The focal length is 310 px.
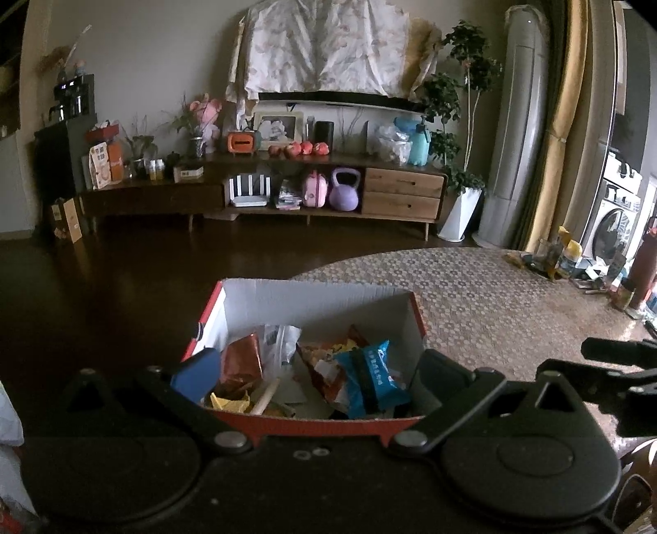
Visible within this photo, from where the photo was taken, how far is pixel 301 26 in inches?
54.62

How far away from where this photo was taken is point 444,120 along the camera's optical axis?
65.89 inches

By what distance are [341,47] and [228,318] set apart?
5.781ft

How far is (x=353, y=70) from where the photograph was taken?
1.509 metres

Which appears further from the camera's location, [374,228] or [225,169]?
[374,228]

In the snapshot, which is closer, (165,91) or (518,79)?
(518,79)

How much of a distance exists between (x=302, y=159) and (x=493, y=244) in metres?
1.408

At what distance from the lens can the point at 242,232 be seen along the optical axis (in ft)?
6.299

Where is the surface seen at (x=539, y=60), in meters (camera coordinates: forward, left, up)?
(1.150, -1.343, 1.359)

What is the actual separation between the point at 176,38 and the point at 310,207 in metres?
1.570

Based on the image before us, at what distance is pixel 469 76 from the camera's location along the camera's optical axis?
1.424 metres

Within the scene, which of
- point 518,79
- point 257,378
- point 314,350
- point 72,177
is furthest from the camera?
point 72,177

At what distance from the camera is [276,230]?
6.428ft

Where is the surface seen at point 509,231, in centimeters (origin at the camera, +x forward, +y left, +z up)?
(180.0, -128.1, 33.9)

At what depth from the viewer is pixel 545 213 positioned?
1580mm

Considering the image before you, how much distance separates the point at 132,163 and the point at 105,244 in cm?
60.7

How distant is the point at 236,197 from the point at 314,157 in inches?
22.37

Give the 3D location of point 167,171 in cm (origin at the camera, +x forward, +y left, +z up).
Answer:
(174.8, 102.0, 72.3)

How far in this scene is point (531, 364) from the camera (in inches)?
17.41

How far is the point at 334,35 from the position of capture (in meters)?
1.389

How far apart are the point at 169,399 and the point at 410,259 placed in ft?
2.328

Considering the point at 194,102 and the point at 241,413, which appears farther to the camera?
the point at 194,102

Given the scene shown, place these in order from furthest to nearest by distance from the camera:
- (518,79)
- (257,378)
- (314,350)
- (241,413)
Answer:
(518,79)
(314,350)
(257,378)
(241,413)
